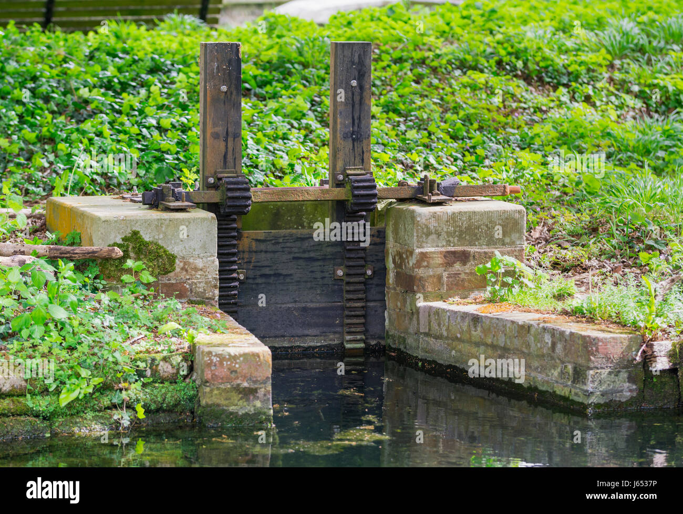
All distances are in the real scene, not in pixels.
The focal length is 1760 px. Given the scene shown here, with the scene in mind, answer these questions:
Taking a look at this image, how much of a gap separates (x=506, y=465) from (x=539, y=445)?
82cm

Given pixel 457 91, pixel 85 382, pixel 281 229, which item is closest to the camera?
pixel 85 382

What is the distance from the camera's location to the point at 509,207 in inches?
622

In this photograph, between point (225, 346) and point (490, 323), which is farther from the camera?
point (490, 323)

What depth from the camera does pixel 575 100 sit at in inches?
1022

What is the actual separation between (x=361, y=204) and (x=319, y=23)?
14955 millimetres

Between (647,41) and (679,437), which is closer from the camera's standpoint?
(679,437)

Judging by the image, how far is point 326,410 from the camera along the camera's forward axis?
12648 mm

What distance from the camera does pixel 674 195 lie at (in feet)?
62.8

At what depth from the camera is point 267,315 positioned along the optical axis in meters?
16.1

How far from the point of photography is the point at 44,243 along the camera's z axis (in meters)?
15.2

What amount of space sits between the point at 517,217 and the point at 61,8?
52.5ft

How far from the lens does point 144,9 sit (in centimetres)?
3080

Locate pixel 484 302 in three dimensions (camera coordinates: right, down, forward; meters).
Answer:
(1.21, 0.38, 14.87)

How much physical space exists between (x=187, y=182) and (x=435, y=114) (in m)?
5.94

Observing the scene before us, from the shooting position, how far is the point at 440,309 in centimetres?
1483

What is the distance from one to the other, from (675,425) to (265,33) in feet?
52.6

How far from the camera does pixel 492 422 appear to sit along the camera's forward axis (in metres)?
12.2

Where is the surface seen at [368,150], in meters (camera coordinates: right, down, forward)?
(0.25, -0.97, 16.06)

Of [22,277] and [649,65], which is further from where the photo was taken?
[649,65]

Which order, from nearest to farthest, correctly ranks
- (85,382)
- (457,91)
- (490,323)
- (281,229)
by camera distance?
(85,382) < (490,323) < (281,229) < (457,91)

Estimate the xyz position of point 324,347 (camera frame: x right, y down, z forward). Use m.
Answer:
(-0.16, 0.84, 16.39)
